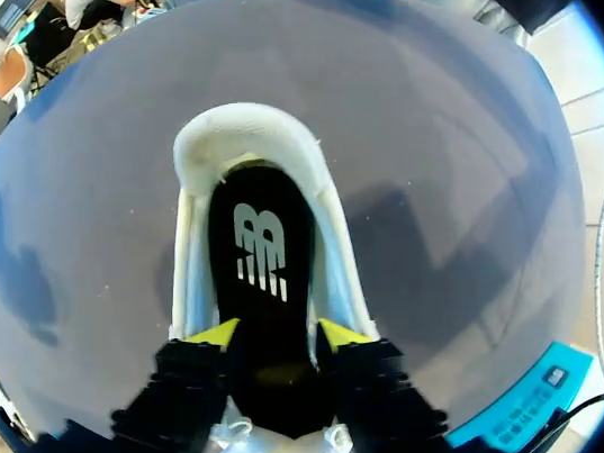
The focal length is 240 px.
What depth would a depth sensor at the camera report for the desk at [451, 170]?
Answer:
Close to 19.3 centimetres.
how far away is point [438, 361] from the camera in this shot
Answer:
About 19.1 centimetres from the camera.
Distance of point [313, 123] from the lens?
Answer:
Close to 18.0 centimetres.
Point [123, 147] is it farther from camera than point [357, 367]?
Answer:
yes
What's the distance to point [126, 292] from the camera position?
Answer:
I'd estimate 16.2 centimetres.
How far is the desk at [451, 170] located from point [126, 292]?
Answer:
Straight line: 32.1 centimetres.
